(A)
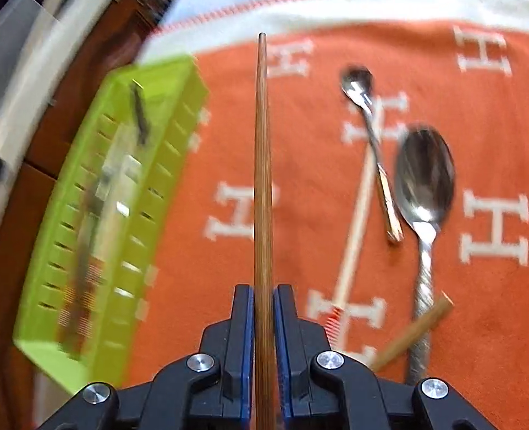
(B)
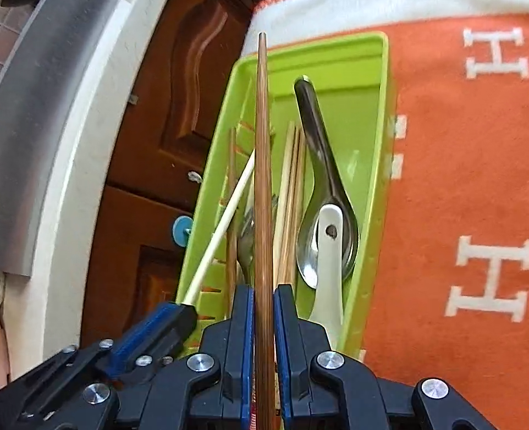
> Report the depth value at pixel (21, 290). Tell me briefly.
Roughly 288 mm.
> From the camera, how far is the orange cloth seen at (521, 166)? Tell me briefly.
153 mm, roughly.
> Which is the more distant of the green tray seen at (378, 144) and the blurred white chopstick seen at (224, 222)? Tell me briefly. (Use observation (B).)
The blurred white chopstick.
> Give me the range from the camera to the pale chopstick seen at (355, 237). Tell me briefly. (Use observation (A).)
The depth is 204 mm.
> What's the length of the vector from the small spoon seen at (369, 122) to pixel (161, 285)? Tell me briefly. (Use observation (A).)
I'd say 199 mm.
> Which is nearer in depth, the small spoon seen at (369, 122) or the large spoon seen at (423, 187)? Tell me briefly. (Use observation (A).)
The large spoon is closest.
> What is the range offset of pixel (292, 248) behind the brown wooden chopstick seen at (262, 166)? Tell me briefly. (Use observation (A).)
Close to 73 mm.
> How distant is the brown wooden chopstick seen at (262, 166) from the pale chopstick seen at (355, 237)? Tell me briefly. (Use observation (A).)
~88 mm
